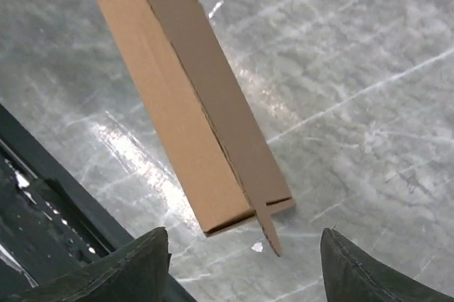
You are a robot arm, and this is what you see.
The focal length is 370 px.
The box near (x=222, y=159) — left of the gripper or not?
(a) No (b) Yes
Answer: b
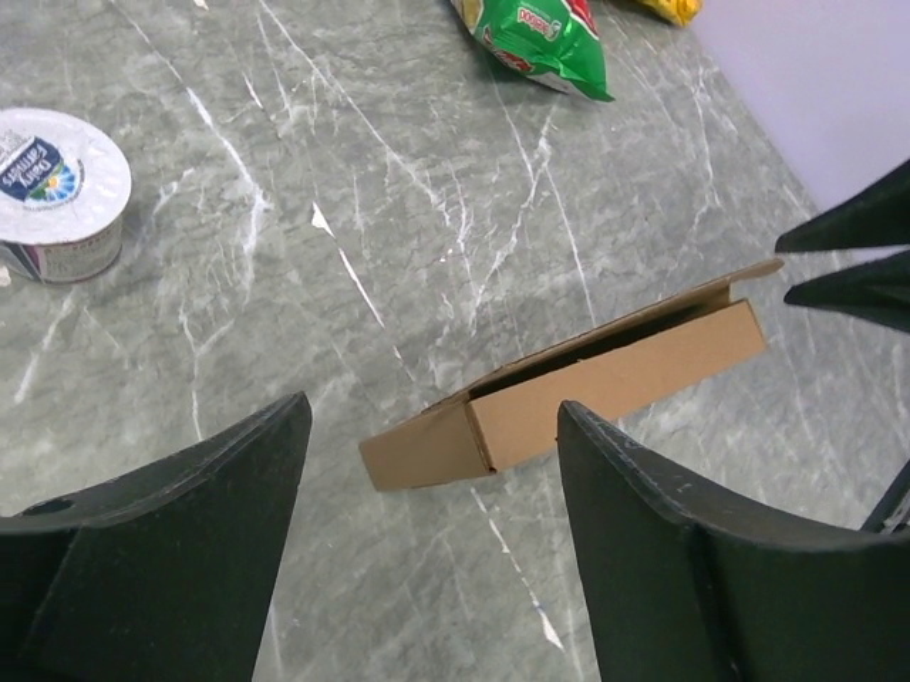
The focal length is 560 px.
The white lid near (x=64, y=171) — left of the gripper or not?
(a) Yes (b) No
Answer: a
